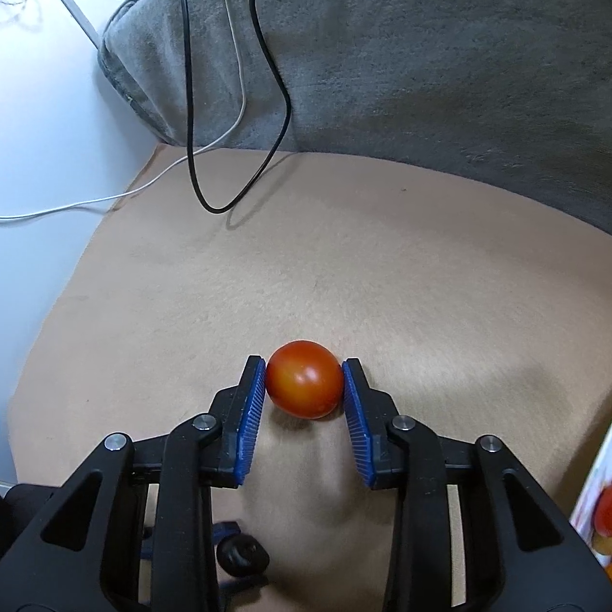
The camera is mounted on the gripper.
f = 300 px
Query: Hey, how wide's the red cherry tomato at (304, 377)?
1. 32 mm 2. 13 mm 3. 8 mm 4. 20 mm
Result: 1. 32 mm
